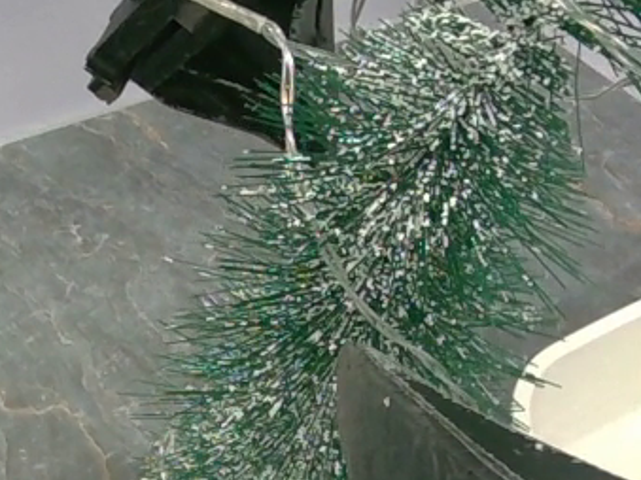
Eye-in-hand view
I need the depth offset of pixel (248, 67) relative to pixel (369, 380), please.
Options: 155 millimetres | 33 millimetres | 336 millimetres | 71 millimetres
155 millimetres
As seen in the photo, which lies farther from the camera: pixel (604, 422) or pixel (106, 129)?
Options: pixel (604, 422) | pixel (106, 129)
pixel (106, 129)
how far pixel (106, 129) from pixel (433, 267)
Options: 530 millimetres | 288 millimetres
530 millimetres
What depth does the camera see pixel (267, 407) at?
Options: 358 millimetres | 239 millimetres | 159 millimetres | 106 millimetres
239 millimetres
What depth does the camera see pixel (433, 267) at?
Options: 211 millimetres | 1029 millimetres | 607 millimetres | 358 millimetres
211 millimetres
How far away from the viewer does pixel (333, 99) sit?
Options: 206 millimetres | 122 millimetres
206 millimetres
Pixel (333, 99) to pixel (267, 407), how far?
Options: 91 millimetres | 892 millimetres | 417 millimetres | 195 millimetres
91 millimetres
